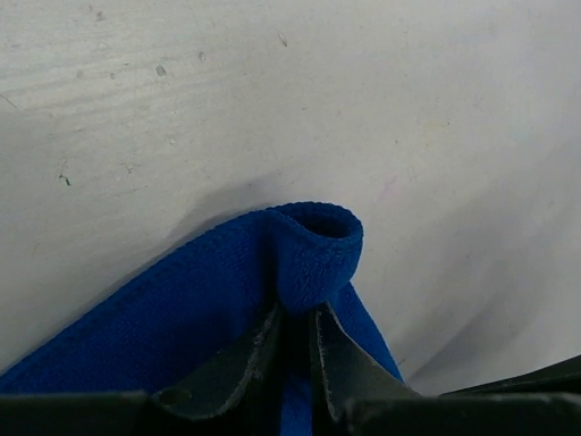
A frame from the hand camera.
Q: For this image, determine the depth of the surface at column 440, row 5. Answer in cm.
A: 19.1
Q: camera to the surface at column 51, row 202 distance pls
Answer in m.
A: 0.119
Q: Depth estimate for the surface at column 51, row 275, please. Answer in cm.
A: 12.1
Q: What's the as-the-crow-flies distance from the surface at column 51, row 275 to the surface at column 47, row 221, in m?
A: 0.014
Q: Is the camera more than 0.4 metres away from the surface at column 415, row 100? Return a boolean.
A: False
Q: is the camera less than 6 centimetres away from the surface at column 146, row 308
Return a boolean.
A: False
